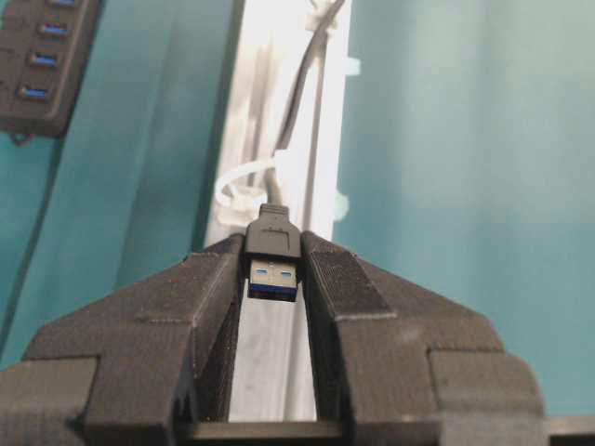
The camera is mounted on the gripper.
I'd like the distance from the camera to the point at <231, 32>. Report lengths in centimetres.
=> 35.9 centimetres
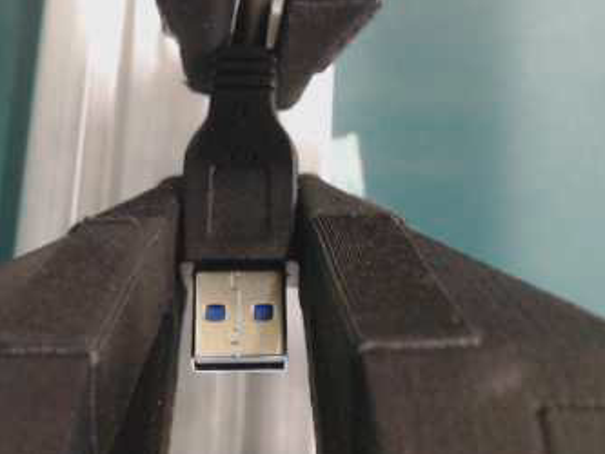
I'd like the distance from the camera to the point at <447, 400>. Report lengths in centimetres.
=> 8.0 centimetres
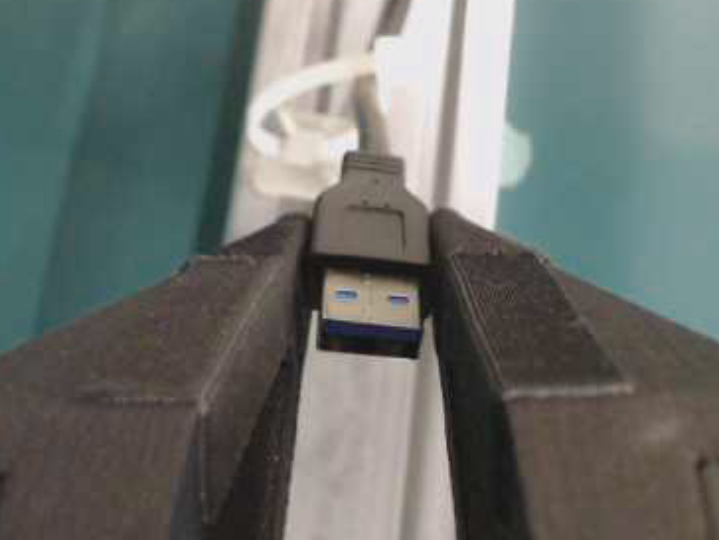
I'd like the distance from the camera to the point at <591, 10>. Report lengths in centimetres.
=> 33.3 centimetres
